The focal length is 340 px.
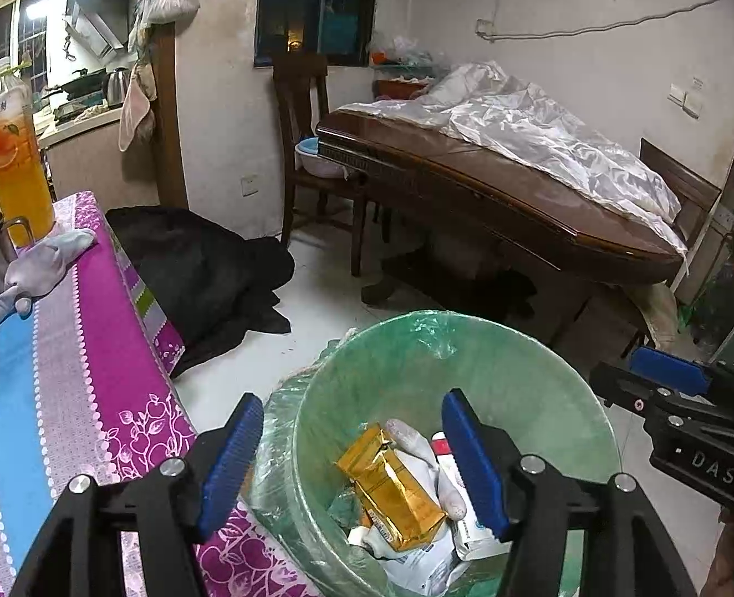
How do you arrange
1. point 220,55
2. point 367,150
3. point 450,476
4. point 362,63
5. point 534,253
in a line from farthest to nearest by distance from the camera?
point 362,63 > point 220,55 > point 367,150 > point 534,253 > point 450,476

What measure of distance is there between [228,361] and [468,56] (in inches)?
71.97

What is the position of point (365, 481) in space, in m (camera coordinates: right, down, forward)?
(0.000, 0.149, 0.250)

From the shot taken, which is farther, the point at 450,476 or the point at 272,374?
the point at 272,374

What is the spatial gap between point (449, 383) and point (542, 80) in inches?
63.91

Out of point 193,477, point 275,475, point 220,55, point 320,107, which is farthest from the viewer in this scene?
point 320,107

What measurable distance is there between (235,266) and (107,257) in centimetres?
98.0

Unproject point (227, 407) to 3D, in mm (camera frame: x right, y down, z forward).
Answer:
(-434, 336, 955)

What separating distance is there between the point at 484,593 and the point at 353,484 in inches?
5.87

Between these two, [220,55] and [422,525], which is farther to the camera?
[220,55]

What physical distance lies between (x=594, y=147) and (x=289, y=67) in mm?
1220

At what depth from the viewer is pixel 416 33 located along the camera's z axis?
1508mm

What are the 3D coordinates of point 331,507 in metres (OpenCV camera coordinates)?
(-0.028, 0.167, 0.236)

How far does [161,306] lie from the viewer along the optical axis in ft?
3.094

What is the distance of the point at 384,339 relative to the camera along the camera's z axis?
264 millimetres

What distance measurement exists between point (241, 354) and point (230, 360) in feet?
0.160

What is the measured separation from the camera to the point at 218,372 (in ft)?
3.452

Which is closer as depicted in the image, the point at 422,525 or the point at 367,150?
the point at 422,525

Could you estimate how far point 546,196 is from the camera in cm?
53.1

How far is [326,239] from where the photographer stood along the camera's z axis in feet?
5.630

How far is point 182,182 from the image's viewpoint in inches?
46.97

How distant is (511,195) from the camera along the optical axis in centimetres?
49.1

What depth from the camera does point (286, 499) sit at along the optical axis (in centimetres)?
16.8
